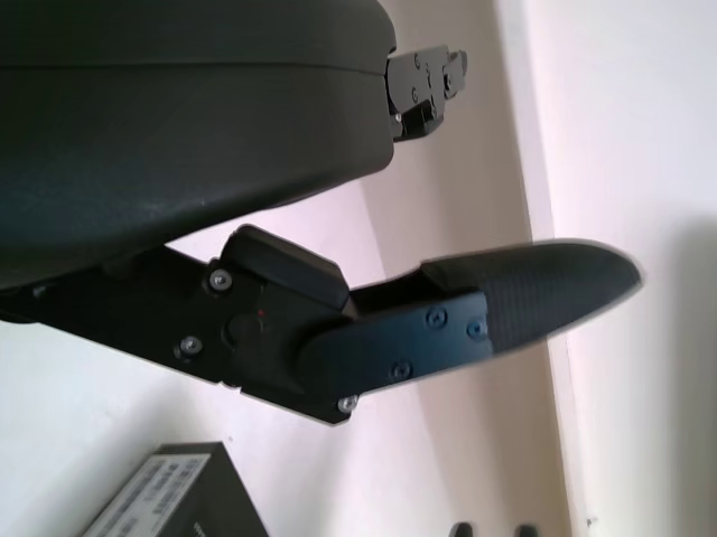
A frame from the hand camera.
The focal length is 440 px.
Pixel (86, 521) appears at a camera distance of 18.6 cm.
